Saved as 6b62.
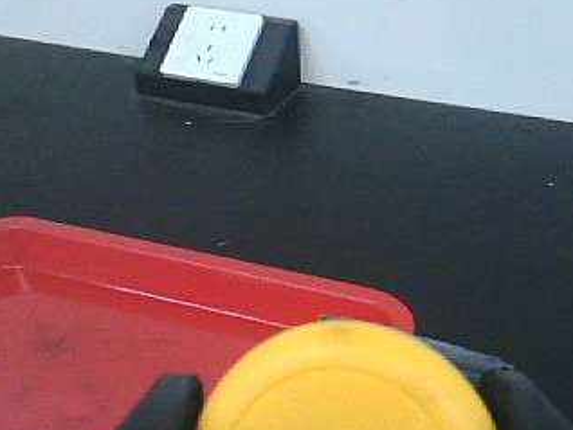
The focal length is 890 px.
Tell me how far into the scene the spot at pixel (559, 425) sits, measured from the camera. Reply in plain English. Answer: Relative to the camera, the spot at pixel (559, 425) sits at a depth of 9.9 cm.
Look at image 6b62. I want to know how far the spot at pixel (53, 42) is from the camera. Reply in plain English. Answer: Relative to the camera, the spot at pixel (53, 42) sits at a depth of 104.5 cm.
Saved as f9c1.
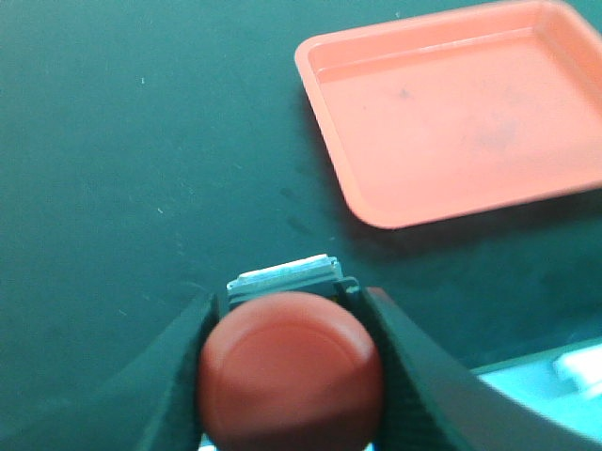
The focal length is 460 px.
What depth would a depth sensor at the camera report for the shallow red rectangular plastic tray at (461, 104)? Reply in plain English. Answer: The scene depth at the shallow red rectangular plastic tray at (461, 104) is 50.0 cm.
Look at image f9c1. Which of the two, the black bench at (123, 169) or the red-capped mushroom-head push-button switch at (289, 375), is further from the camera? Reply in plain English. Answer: Seen from the camera, of the black bench at (123, 169) and the red-capped mushroom-head push-button switch at (289, 375) the further one is the black bench.
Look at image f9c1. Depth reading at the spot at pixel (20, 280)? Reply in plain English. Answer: The range from the camera to the spot at pixel (20, 280) is 39.6 cm.
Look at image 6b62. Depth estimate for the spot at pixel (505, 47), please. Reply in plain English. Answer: The spot at pixel (505, 47) lies at roughly 83.5 cm from the camera.
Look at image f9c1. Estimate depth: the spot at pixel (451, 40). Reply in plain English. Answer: Looking through the camera, the spot at pixel (451, 40) is about 55.2 cm away.
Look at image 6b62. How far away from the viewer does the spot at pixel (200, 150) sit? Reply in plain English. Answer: The camera sees the spot at pixel (200, 150) at a depth of 81.5 cm.
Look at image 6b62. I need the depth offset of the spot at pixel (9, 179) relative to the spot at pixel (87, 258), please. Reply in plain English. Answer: How much farther the spot at pixel (9, 179) is than the spot at pixel (87, 258) from the camera: 14.7 cm.
